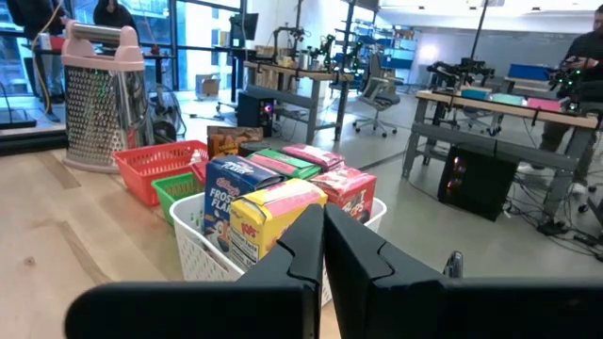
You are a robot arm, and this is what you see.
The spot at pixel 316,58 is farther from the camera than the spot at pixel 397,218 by 1.0 m.
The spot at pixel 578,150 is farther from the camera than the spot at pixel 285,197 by 1.2 m.
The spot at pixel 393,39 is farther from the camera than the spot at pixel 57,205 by 3.4 m.
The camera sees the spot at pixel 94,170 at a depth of 0.5 m.
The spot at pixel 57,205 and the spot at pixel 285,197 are 0.4 m apart.
